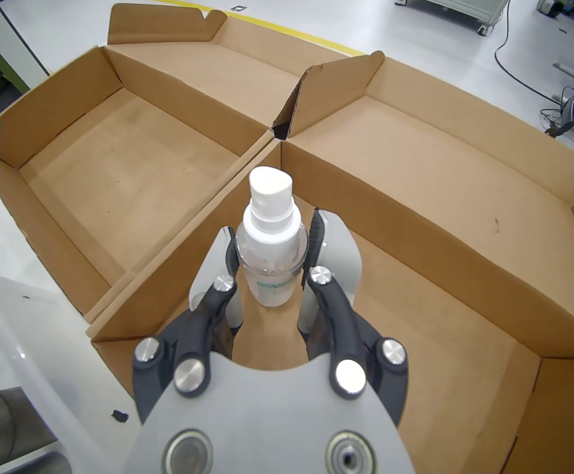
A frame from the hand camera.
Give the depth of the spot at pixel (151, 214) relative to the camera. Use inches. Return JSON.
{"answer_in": 9.6}
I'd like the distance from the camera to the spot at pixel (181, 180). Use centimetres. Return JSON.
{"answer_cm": 26.0}
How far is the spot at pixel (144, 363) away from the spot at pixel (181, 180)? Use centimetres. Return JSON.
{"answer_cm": 23.2}
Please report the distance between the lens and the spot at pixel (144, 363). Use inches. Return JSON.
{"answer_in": 2.6}
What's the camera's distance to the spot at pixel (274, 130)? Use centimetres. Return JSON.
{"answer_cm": 19.7}
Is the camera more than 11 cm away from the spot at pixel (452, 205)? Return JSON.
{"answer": true}
